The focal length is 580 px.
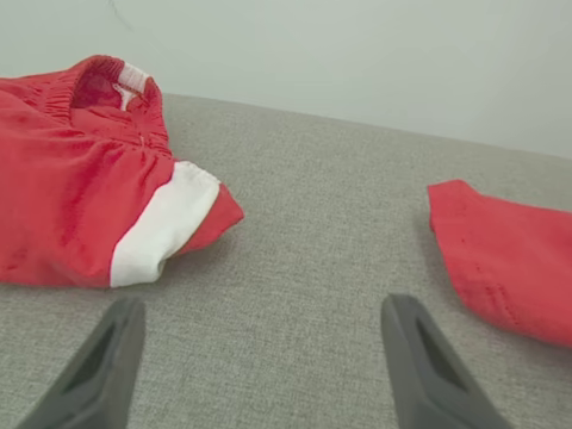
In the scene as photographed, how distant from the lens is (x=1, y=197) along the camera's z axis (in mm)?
231

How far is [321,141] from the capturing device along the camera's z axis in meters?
0.403

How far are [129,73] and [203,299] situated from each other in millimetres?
202

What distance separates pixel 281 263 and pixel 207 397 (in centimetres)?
8.3

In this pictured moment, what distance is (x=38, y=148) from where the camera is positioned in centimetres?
24.4

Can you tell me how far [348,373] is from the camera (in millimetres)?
214

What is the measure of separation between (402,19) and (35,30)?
15.14 inches

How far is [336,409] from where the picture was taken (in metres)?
0.201

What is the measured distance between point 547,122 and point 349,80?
0.652 ft

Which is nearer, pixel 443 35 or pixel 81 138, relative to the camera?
pixel 81 138

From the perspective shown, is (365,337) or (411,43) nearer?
(365,337)

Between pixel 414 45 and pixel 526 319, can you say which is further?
pixel 414 45

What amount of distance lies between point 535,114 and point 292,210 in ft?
1.258

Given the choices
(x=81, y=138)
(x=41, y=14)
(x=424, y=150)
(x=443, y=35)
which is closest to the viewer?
(x=81, y=138)

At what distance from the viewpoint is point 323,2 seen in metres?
0.581

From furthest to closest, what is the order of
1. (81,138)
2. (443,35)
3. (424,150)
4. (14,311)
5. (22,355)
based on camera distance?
(443,35)
(424,150)
(81,138)
(14,311)
(22,355)

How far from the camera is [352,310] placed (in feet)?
0.800

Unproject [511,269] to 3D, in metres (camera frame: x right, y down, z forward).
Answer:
(0.097, 0.024, 0.249)

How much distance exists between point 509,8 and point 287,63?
21.0 centimetres

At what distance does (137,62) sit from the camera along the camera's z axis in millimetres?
635

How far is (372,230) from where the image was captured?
11.77 inches

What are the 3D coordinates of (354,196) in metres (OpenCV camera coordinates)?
(0.040, -0.010, 0.331)

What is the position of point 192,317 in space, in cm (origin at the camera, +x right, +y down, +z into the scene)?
(-3.8, 4.3, 23.4)
